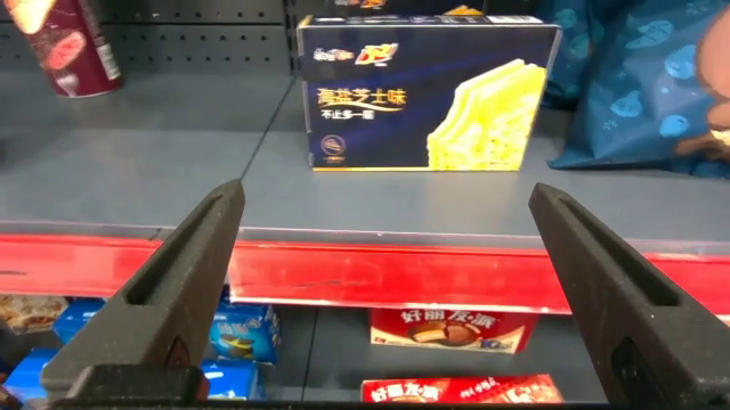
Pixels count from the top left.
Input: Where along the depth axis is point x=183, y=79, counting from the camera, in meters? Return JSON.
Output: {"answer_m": 0.437}
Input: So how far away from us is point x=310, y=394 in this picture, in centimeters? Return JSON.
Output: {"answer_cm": 54.9}
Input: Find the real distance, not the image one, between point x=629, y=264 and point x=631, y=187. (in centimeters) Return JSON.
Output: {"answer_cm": 22.5}
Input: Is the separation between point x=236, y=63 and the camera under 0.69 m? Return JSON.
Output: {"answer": true}
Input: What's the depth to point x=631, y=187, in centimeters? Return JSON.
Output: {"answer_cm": 26.7}
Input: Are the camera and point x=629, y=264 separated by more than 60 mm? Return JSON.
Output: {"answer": true}
